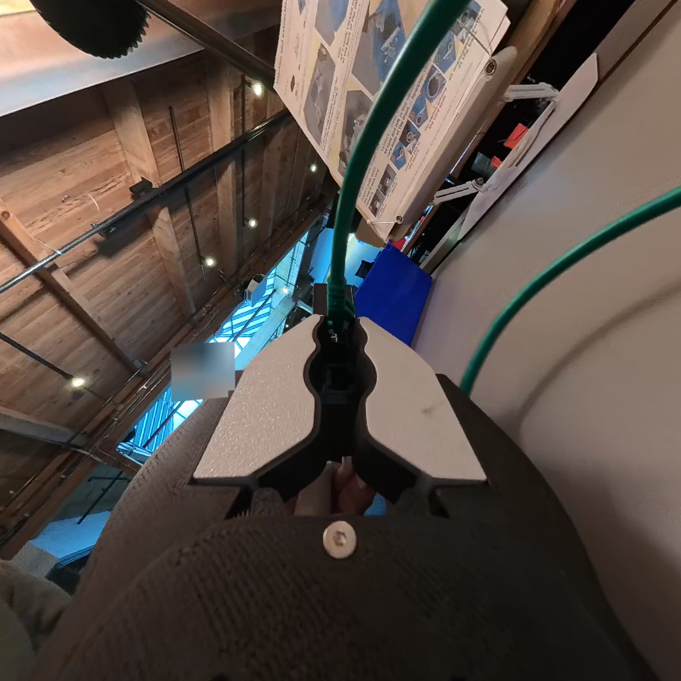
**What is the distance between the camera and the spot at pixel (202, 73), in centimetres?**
The depth is 306.5 cm.

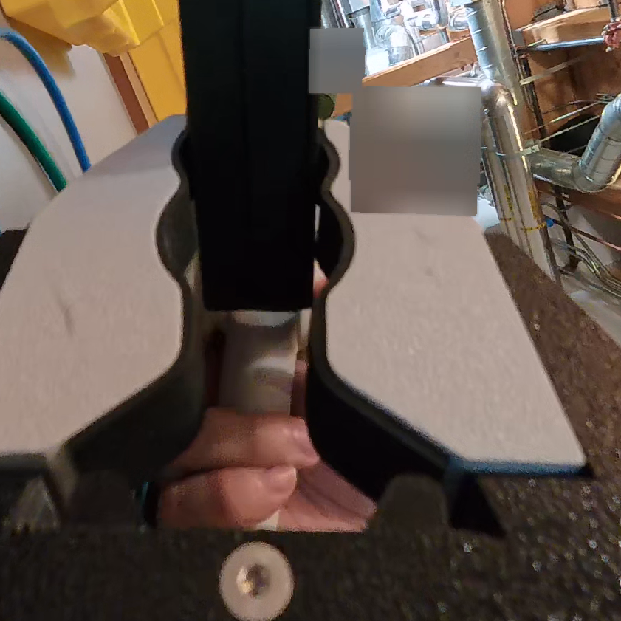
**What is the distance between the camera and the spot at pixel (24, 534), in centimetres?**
The depth is 5.7 cm.

